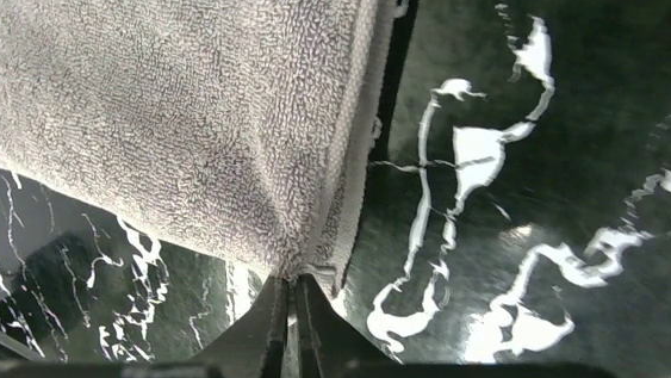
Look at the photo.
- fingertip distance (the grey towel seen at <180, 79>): 0.08 m.
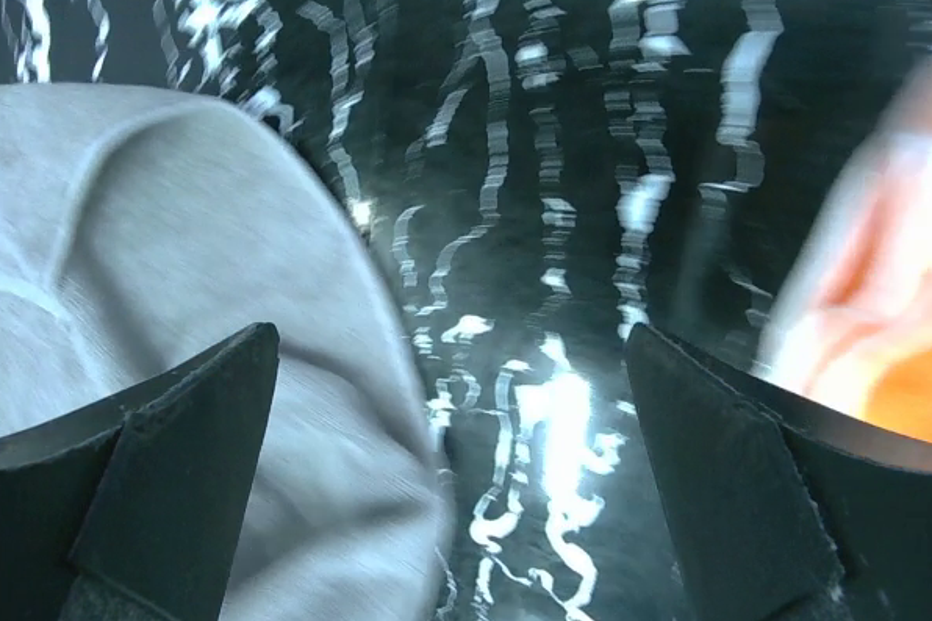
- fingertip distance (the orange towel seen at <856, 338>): 0.11 m.
